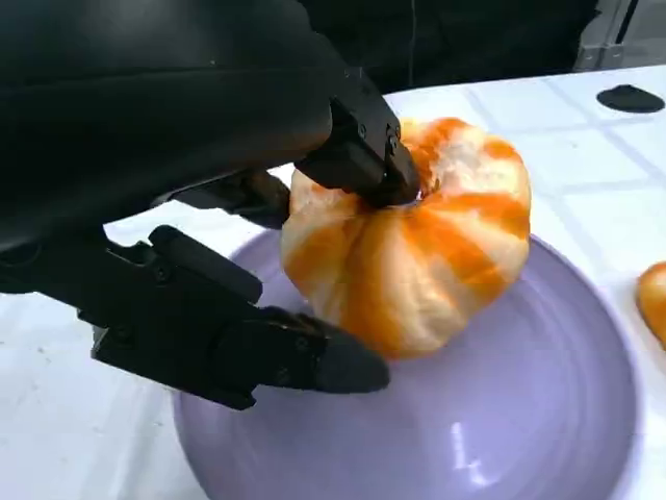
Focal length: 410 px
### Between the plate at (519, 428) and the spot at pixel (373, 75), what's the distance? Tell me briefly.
Close to 573 mm.

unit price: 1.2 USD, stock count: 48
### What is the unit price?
1.2 USD

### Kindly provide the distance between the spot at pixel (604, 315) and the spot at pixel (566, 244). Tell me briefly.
approx 81 mm

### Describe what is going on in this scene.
A black robotic gripper is at a rounded, segmented orange-and-white object that looks like a peeled citrus fruit, above a purple dish. The dish sits on a white surface with a faint grid of lines, and part of another orange object shows at the right edge. The background at the top is mostly dark.

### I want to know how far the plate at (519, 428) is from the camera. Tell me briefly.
Roughly 171 mm from the viewpoint.

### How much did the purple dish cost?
I can't tell what it cost from a photo.

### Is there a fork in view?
No, there is no fork in view.

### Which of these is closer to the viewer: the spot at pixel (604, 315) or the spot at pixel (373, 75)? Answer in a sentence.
The spot at pixel (604, 315) is nearer the lens.

